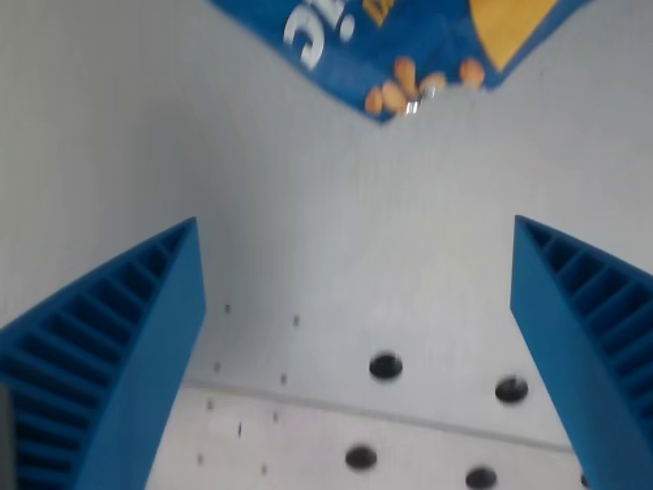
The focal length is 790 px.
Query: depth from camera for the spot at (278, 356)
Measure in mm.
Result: That's 421mm.
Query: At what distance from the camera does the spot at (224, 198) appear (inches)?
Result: The spot at (224, 198) sits about 15.1in away.
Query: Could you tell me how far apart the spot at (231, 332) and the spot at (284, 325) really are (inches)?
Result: Around 1.1in, point to point.
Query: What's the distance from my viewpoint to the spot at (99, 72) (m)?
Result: The camera is 0.359m from the spot at (99, 72).
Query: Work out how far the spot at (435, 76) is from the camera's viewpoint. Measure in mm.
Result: That's 322mm.
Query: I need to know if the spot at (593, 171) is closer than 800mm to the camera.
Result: Yes.
